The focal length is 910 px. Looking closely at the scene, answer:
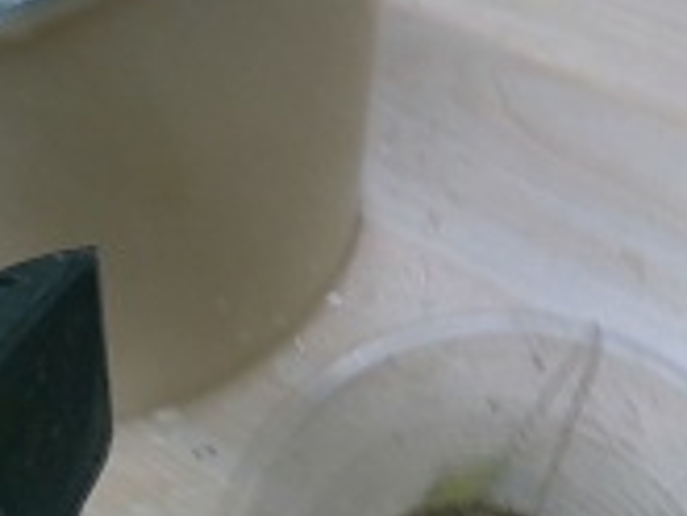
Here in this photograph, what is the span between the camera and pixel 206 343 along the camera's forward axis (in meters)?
0.201

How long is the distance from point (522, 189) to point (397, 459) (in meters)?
0.088

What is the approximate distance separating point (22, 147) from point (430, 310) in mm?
125

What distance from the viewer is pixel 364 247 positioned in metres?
0.242

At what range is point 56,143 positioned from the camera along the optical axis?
0.430 feet

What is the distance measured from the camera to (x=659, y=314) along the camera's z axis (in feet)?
0.747

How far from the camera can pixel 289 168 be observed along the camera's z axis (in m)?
0.174

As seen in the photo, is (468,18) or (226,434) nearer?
(226,434)

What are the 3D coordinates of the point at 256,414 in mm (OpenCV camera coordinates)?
(-20, 37, 215)

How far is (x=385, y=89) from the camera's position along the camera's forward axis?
27.3cm

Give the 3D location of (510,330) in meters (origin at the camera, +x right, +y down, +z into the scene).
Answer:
(0.042, 0.018, 0.225)

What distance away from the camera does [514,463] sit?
20.2 cm

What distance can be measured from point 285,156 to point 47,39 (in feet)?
0.206

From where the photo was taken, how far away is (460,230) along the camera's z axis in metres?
0.244

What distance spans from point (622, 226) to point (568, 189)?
1.8 centimetres

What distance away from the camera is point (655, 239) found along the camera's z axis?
9.46 inches

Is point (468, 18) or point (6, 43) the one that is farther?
point (468, 18)

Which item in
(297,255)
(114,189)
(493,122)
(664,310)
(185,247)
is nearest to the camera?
(114,189)

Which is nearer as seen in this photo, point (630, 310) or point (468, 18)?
point (630, 310)

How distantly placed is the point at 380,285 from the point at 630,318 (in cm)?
6.4

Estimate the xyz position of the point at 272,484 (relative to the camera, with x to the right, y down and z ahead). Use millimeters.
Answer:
(-15, 50, 200)

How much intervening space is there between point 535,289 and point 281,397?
7.0 centimetres

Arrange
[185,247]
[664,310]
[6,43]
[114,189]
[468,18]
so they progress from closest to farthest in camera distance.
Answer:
[6,43] → [114,189] → [185,247] → [664,310] → [468,18]
